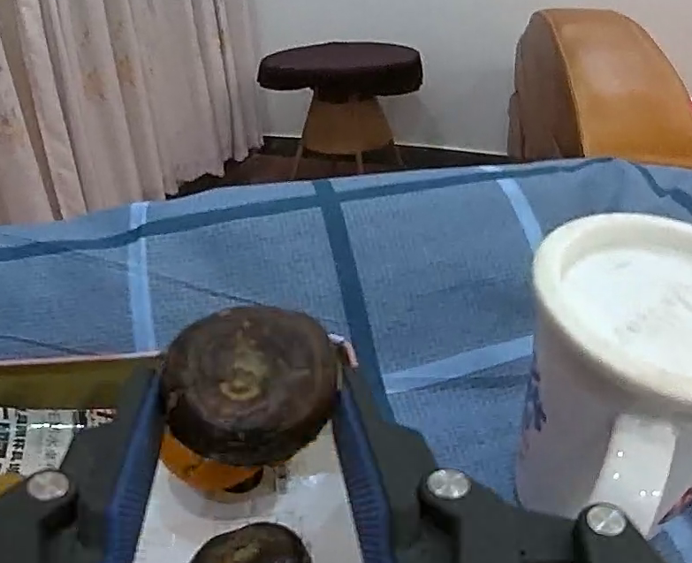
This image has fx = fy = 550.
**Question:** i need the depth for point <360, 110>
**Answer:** Roughly 192.9 centimeters.

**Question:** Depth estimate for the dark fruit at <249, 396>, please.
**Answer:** Roughly 10.3 centimeters.

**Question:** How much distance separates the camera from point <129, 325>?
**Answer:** Roughly 25.2 centimeters.

